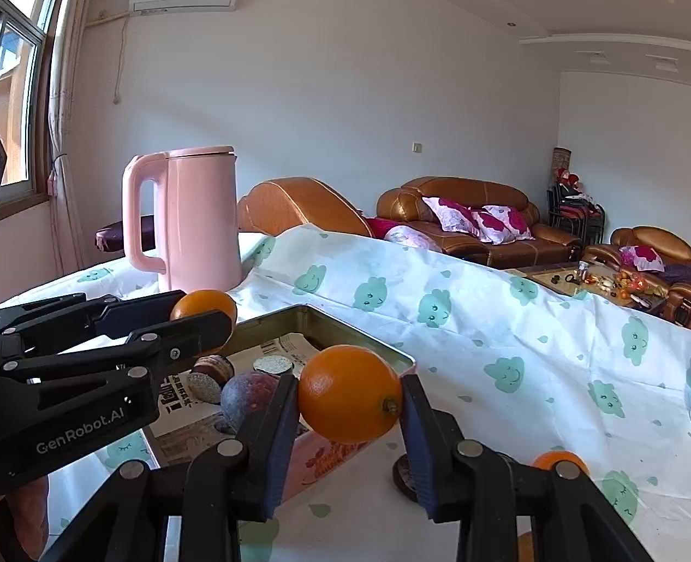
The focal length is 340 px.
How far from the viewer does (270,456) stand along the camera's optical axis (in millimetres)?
73

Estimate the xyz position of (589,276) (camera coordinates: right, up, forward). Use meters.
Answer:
(1.497, 0.047, 1.660)

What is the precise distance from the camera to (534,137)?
3453 mm

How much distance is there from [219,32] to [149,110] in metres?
0.76

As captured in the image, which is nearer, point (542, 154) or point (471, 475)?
point (471, 475)

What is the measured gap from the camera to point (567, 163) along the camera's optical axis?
11.838ft

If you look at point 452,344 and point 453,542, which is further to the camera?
point 452,344

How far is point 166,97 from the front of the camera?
183.3 centimetres

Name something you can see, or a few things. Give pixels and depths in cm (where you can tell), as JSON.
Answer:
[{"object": "passion fruit", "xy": [248, 398], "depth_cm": 20.3}, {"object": "tray", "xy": [358, 336]}]

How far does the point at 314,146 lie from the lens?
244.4cm

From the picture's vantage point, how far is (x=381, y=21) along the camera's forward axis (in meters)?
2.27

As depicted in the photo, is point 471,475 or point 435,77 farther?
point 435,77

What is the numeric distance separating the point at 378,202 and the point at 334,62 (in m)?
1.26

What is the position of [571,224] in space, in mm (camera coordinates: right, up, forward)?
(2650, 701, 3252)

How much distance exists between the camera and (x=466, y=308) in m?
0.41

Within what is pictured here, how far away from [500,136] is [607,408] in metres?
3.75

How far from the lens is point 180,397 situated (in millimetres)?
248

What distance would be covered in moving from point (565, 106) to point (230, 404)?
16.949 feet
